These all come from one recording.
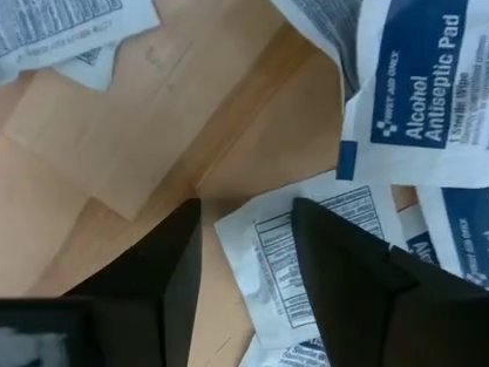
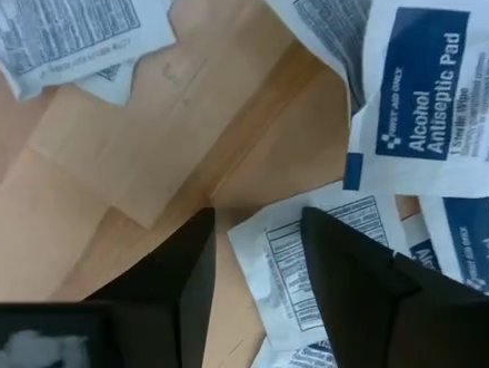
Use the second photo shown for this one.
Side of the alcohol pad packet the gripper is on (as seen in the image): left
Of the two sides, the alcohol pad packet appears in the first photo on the right.
